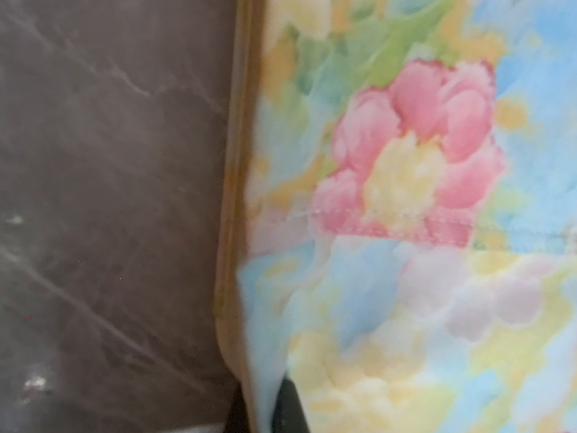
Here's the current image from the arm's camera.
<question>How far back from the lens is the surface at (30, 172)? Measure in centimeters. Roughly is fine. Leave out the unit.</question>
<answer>7</answer>
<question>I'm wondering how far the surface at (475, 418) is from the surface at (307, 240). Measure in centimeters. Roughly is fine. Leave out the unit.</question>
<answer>7</answer>
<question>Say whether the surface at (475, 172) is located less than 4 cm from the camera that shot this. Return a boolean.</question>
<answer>false</answer>
